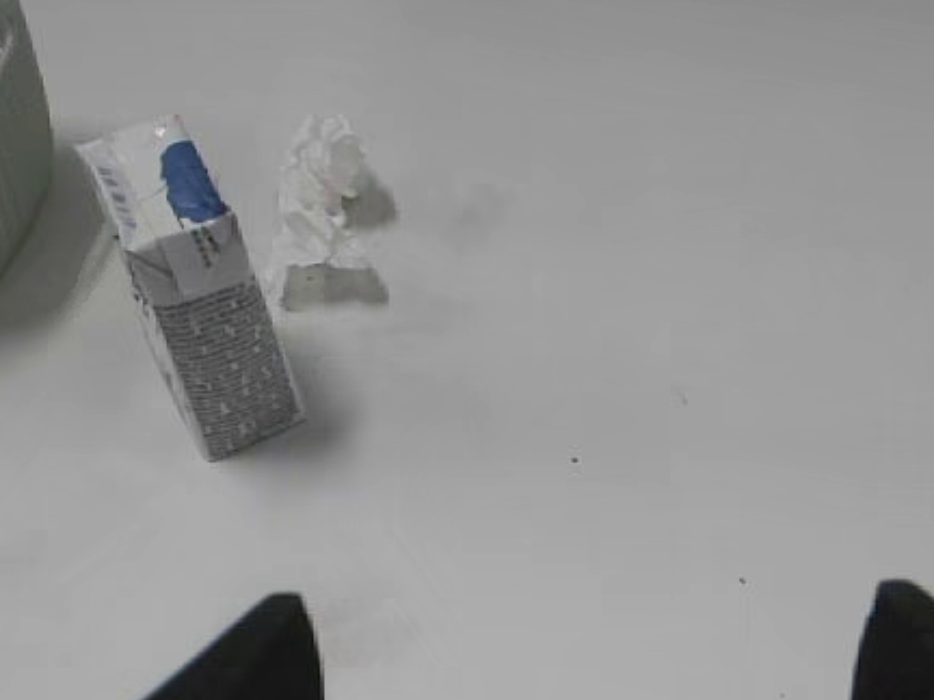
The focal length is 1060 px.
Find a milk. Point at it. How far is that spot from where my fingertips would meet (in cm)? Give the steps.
Where the fingertips would meet: pixel (595, 677), depth ≈ 12.1 cm
Milk: pixel (197, 294), depth ≈ 34.3 cm
Ahead = object depth - fingertip depth = 34.3 - 12.1 = 22.2 cm
Right of the fingertips ≈ -13.0 cm
Down from the fingertips ≈ -7.7 cm
Distance = sqrt(ahead^2 + right^2 + down^2) = sqrt(22.2^2 + (-13.0)^2 + (-7.7)^2) = 26.9 cm
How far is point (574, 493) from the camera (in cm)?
39.7
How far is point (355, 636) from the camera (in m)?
0.359
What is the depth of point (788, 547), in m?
0.384
